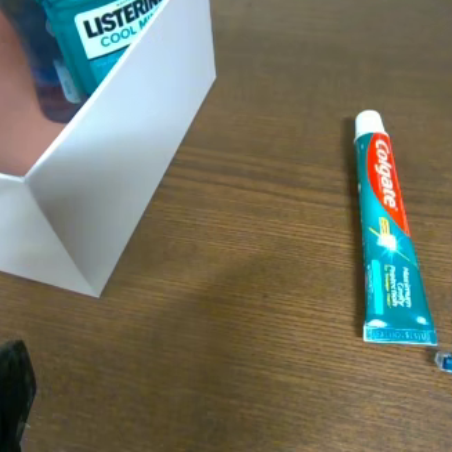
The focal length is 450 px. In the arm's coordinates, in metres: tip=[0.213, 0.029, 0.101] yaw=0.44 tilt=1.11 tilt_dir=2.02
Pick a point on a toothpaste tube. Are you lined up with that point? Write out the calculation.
Toothpaste tube: pixel (397, 308)
Where the gripper would land if lowered vertically: below the image
Offset right in the image: about 0.069 m
Offset up in the image: about 0.062 m
Image right, in the arm's axes = (cos(yaw), sin(yaw)) = (cos(0.44), sin(0.44)) = (0.905, 0.426)
Image up, in the arm's axes = (-sin(yaw), cos(yaw)) = (-0.426, 0.905)
Move = offset right * image right + offset up * image up = 0.069 * (0.905, 0.426) + 0.062 * (-0.426, 0.905) = (0.036, 0.086) m
Goal = tip + move = (0.213, 0.029) + (0.036, 0.086) = (0.249, 0.115) m
Length of the move = sqrt(0.036^2 + 0.086^2) = 0.093 m
Lined up (within 0.02 m)? 0.093 >= 0.02, so no
